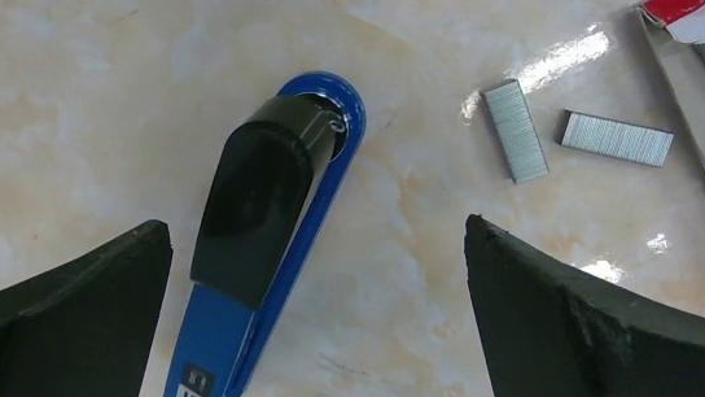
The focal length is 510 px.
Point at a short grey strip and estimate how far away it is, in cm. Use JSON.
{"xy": [504, 101], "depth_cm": 18.0}
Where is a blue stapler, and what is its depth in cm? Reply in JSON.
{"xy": [283, 166], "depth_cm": 13.8}
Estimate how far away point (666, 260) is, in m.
0.185
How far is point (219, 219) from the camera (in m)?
0.148
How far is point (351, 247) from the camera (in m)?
0.210
